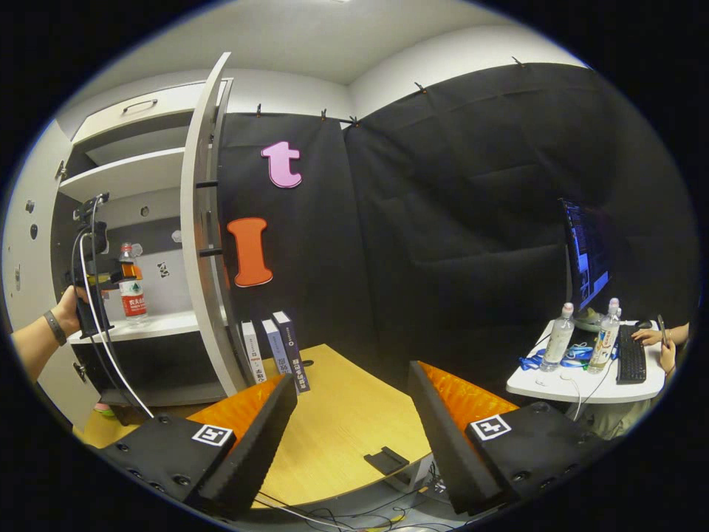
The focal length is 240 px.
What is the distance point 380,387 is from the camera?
735 mm

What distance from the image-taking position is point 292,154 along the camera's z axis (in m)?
1.062

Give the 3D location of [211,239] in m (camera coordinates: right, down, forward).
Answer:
(-0.308, -0.068, 0.441)

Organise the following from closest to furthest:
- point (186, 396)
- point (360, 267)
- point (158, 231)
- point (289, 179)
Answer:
point (186, 396) < point (158, 231) < point (289, 179) < point (360, 267)

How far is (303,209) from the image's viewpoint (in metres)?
1.092

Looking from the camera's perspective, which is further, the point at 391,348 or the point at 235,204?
the point at 391,348

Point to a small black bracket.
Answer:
[387, 459]

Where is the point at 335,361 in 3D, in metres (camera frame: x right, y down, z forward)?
(-0.081, 0.483, 0.970)

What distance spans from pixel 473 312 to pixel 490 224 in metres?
0.407

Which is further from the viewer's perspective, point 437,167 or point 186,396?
point 437,167

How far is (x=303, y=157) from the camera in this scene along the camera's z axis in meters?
1.098

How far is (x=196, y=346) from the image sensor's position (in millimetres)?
685

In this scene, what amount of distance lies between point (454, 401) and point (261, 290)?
1.003 meters

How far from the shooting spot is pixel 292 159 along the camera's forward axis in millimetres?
1071

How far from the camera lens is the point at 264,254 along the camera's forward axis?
3.247 ft

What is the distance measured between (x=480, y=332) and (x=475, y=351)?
4.03 inches

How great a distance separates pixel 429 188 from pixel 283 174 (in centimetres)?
69.5

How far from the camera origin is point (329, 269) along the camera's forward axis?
1.151 meters
